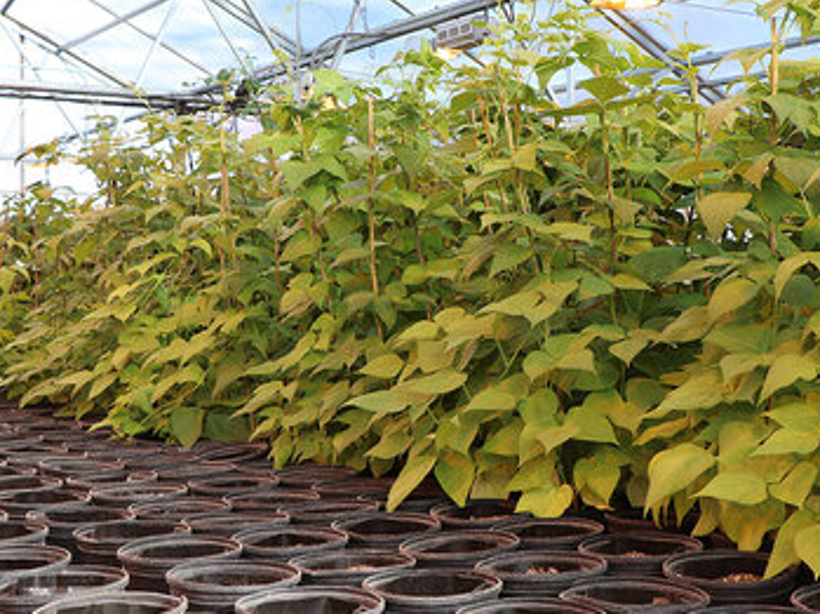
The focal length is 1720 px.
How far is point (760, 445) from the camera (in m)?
2.094
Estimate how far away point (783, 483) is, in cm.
207.5
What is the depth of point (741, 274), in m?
2.197
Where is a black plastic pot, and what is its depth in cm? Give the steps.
Position in the image: (541, 570)
Endpoints: (478, 570), (607, 568)
Apparent size = √((607 − 478)² + (570 − 568)²) = 129 px
Real size ≈ 16.2 cm
Depth = focal length × real size / apparent size = 1720 × 16.2 / 129 = 216.0 cm
